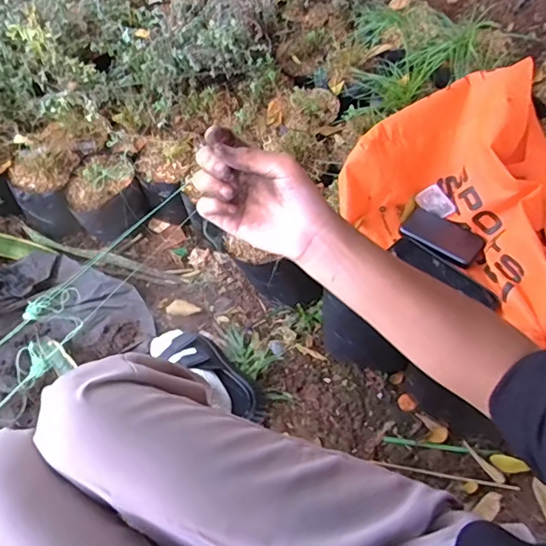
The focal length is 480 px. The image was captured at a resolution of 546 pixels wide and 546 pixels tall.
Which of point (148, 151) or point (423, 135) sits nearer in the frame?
point (423, 135)

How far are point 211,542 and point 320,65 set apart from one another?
0.88 meters

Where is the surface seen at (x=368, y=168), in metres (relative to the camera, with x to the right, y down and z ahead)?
(0.142, -0.162, 0.726)

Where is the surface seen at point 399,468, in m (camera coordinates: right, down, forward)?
(0.176, 0.271, 0.765)

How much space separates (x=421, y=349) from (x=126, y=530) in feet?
0.98

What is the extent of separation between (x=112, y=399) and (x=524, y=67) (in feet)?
2.33

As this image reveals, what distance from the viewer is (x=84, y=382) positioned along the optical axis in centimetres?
43.9

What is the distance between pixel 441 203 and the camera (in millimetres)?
745

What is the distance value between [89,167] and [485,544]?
2.776 feet

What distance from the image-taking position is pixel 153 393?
46.3cm

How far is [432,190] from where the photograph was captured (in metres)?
0.74

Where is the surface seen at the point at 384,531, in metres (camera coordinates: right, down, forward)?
(0.091, 0.214, 0.461)

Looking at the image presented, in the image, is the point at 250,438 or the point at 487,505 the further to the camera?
the point at 487,505

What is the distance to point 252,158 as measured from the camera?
0.33m

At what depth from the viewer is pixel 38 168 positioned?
90.5cm

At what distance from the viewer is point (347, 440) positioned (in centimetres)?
78.9

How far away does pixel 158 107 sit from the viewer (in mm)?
960

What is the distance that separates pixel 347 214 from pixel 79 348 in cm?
56.9

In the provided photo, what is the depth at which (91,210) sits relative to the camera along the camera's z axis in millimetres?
931

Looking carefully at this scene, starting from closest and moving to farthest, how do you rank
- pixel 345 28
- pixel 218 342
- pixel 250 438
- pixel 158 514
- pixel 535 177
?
pixel 158 514 → pixel 250 438 → pixel 535 177 → pixel 218 342 → pixel 345 28

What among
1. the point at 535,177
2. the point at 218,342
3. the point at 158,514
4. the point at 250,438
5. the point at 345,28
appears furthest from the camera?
the point at 345,28

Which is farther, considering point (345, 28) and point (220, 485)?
point (345, 28)

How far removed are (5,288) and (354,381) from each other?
71.1cm
